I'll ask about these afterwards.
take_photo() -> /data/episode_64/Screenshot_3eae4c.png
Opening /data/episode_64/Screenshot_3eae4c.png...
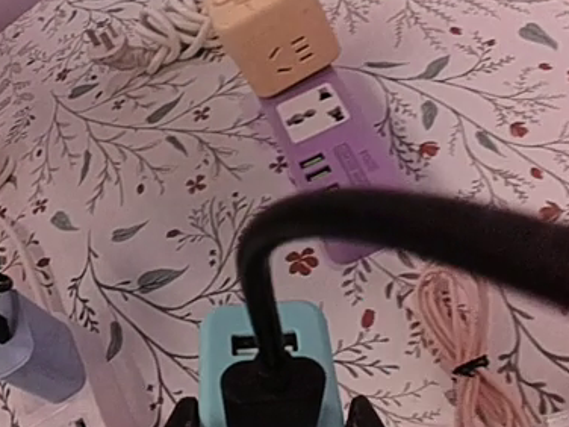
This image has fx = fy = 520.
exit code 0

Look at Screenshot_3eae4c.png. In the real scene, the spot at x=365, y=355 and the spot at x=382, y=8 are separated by 256mm, point to point.
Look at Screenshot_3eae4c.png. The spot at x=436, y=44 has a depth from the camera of 321mm.
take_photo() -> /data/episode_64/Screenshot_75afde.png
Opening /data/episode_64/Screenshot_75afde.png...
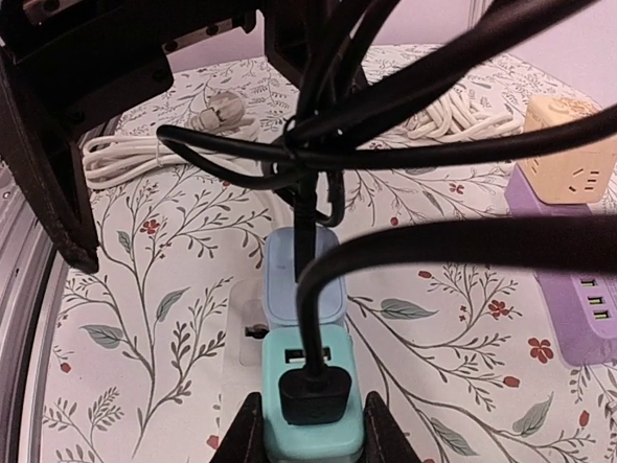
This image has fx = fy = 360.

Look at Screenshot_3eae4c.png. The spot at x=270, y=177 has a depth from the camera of 303mm.
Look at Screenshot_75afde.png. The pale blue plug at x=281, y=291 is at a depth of 112mm.
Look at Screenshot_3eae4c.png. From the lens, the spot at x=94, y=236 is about 322mm away.
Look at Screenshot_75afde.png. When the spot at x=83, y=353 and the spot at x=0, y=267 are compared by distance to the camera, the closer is the spot at x=83, y=353.
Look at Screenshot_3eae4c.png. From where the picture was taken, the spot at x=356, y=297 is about 245mm away.
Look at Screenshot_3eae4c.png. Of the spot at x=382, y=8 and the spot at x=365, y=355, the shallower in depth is the spot at x=365, y=355.
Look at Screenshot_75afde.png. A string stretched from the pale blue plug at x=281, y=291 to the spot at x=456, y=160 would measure 70mm.
